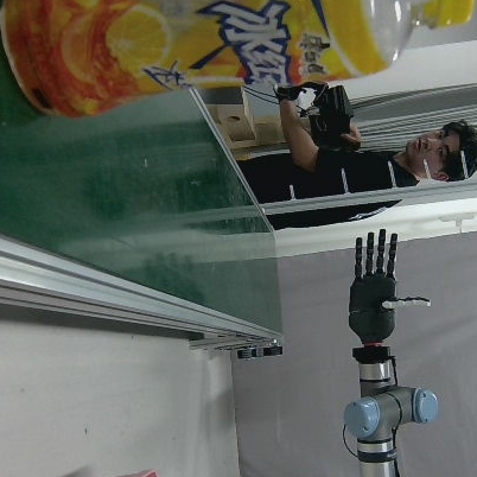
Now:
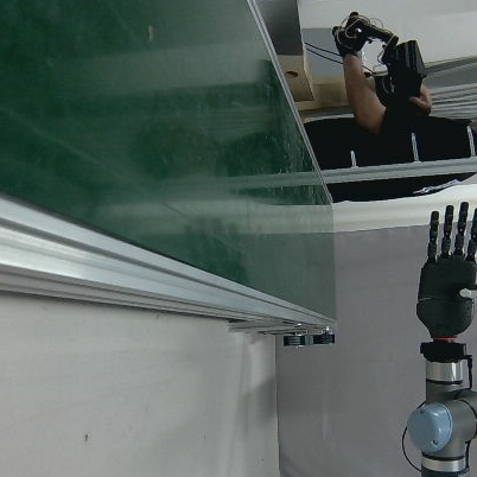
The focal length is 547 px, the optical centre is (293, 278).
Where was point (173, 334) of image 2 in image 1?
[145, 350]
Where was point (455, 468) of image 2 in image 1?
[384, 449]
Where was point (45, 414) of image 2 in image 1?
[58, 411]
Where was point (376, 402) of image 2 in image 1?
[323, 406]
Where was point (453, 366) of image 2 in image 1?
[381, 366]
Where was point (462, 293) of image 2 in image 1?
[384, 305]
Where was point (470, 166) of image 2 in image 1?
[393, 195]
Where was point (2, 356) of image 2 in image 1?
[30, 367]
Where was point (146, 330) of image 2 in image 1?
[124, 348]
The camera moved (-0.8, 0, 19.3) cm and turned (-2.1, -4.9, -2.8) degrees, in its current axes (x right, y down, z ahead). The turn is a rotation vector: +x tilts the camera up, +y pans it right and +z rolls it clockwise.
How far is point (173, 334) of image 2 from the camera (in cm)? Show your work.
Same point in image 1: (145, 350)
Lens distortion: small
Corrected for the turn = (145, 350) rotated by (2.1, 4.9, 2.8) degrees = (192, 322)
Parallax in x = 192 − 173 = 19 px
Pixels from centre = 192 − 293 = -101 px
Depth = (focal length × move right − pixels from centre × move ahead) / parallax = (547 × (-0.8) − (-101) × 19.3) / 19 = (-437.6 − (-1949.3)) / 19 = 1511.7 / 19 = 79.6 cm
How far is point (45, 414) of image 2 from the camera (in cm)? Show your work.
Same point in image 1: (58, 411)
Lens distortion: small
Corrected for the turn = (58, 411) rotated by (2.1, 4.9, 2.8) degrees = (108, 376)
Parallax in x = 108 − 45 = 63 px
Pixels from centre = 108 − 293 = -185 px
Depth = (focal length × move right − pixels from centre × move ahead) / parallax = (547 × (-0.8) − (-185) × 19.3) / 63 = (-437.6 − (-3570.5)) / 63 = 3132.9 / 63 = 49.7 cm
